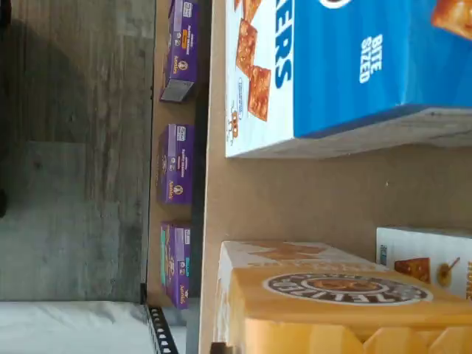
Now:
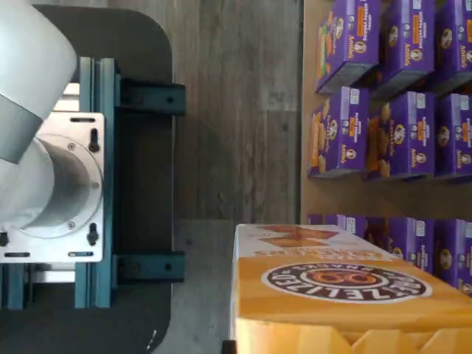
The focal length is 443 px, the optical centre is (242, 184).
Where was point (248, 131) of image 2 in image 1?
[103, 55]
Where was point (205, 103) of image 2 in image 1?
[56, 23]
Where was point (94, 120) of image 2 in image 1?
out of view
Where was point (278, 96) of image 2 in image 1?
[135, 23]
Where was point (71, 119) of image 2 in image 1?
out of view
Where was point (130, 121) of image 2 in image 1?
out of view
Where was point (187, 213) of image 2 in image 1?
[35, 135]
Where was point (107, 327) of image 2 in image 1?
out of view
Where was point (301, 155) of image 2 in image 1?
[154, 79]
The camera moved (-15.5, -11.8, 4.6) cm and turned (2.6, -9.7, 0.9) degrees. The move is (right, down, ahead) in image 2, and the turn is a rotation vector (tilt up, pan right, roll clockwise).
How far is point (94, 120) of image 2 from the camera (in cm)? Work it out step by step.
Match in image 1: out of view, so can't triangulate
Estimated depth ≈ 57.3 cm
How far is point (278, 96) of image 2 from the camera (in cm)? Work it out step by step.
Match in image 1: (135, 23)
Lens distortion: small
Without the rotation = (135, 23) rotated by (-2.6, 9.7, -0.9) degrees = (211, 50)
Shift in x = 211 - 278 = -67 px
Pixels from centre = 211 - 242 = -31 px
Depth = (focal length · move right - pixels from centre · move ahead) / shift = (443 · (-15.5) - (-31) · 4.6) / (-67) = (-6866.5 - (-142.6)) / (-67) = -6723.9 / (-67) = 100.4 cm
